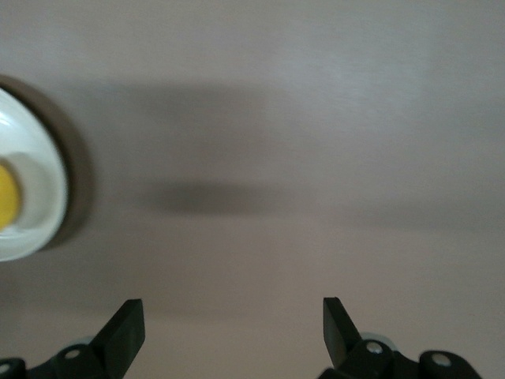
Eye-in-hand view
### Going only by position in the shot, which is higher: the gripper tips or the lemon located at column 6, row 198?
The lemon located at column 6, row 198.

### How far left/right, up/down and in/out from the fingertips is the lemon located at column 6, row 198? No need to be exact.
24 centimetres left, 4 centimetres up and 15 centimetres forward.

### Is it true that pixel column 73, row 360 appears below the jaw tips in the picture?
Yes.

